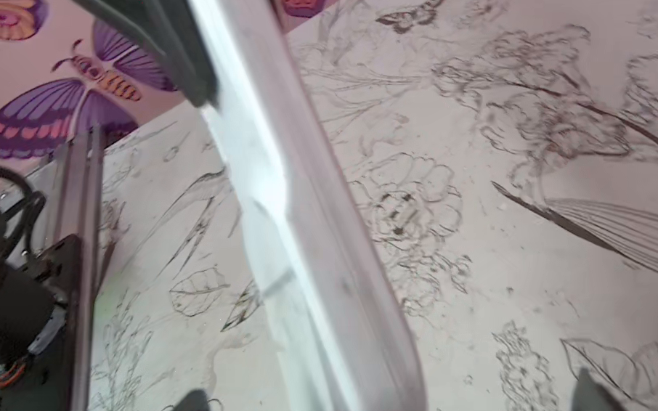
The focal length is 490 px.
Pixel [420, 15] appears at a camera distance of 524 mm.
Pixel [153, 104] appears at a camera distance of 719 mm.
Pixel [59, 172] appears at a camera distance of 668 mm.
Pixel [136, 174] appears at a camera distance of 585 mm.
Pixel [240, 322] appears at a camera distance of 383 mm.
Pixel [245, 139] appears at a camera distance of 114 mm.
